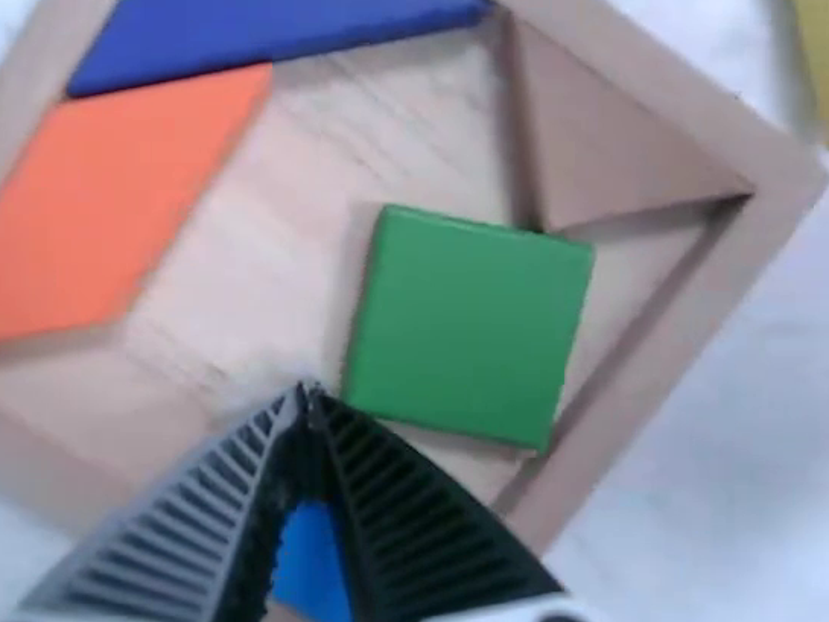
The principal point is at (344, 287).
Prompt: With the camera at the origin and axes x right, y down, z forward, what are the coordinates of the pale wooden triangle in cm?
Response: (4.6, -2.3, 12.2)

Prompt: What are the camera-frame x, y, z coordinates of the green square, in cm? The axes are x right, y down, z forward.
Response: (2.2, 0.6, 12.4)

